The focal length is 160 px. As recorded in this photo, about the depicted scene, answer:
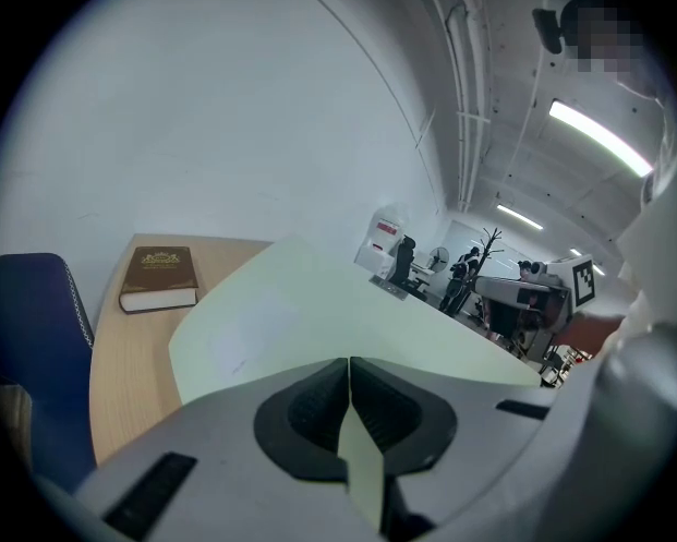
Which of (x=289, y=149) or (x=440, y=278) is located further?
(x=440, y=278)

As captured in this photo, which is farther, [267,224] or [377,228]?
[377,228]

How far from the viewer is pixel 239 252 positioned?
60.7 cm

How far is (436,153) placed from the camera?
6.341 feet

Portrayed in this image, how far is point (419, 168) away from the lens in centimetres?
178.4

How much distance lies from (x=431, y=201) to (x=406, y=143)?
174.0 centimetres

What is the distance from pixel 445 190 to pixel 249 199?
160.31 inches

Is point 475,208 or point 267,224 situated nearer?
point 267,224

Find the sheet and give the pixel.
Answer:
[319, 310]

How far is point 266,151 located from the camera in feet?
2.08

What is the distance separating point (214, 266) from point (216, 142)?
50.6cm

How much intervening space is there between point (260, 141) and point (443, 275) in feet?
16.85

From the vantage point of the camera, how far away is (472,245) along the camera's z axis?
3.92 m

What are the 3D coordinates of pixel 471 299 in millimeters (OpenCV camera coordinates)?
(3810, 808, 3892)

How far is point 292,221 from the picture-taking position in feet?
3.10

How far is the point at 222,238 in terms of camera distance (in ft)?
2.21

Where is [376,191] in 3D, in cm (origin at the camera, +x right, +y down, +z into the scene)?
(34.4, -72.9, 139.5)

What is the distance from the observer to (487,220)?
3.56 metres
